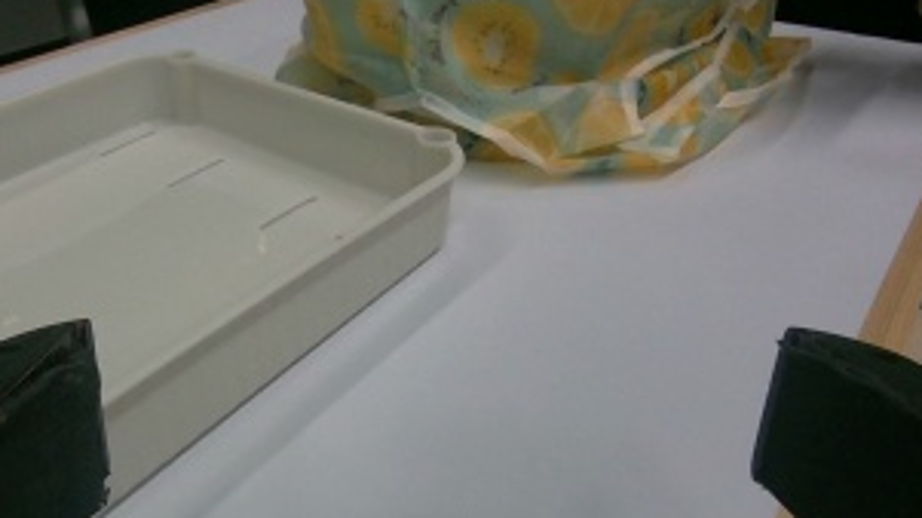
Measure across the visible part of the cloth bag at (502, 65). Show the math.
True span: about 29.2 cm
Opposite edges: (283, 65), (791, 65)
Span in the image = 791 - 283 = 508 px
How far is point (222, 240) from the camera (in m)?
0.28
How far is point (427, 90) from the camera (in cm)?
31.0
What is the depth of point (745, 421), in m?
0.21
